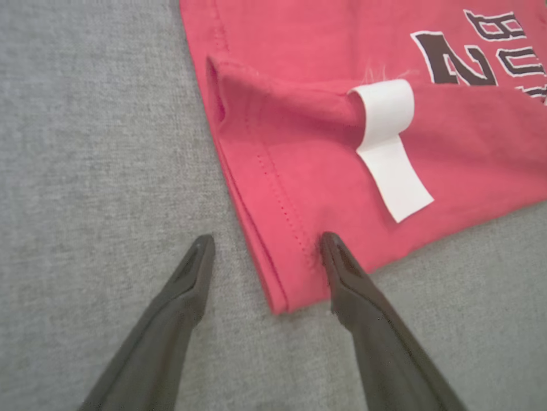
Is distance camera to point x=409, y=213 smaller than 5.7 centimetres? Yes or no? -> no
What is the depth value of point x=114, y=37? Roughly is fine. -> 10 centimetres
Looking from the camera, how much further away is point x=319, y=334 than point x=10, y=173? Roughly is fine. -> 3 centimetres
